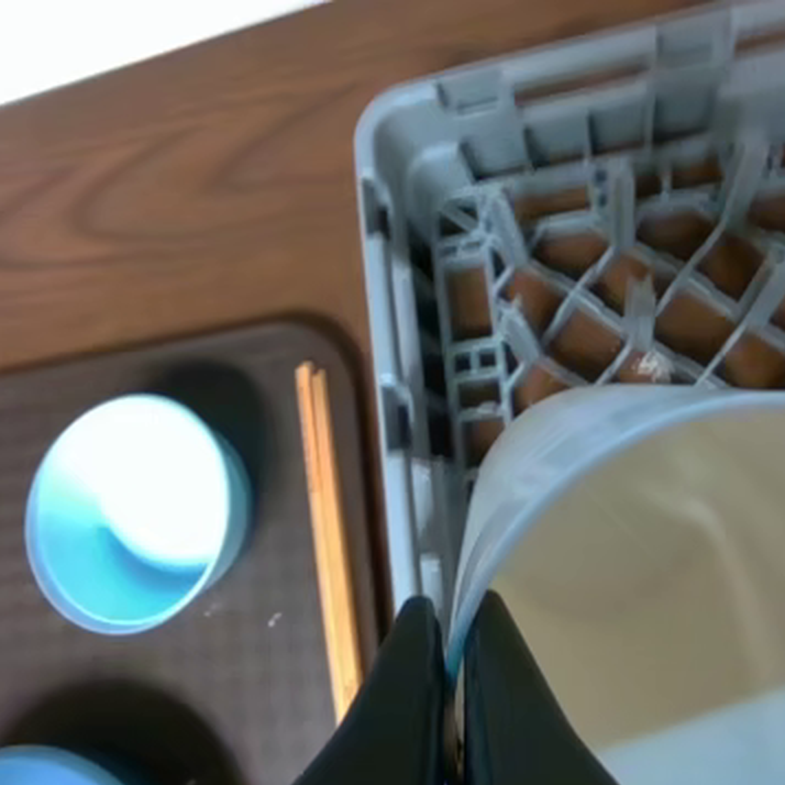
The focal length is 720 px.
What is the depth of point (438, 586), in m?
0.300
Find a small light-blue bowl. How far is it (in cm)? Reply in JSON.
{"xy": [139, 495], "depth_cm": 42.0}
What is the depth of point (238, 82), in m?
0.464
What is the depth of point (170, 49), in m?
0.482
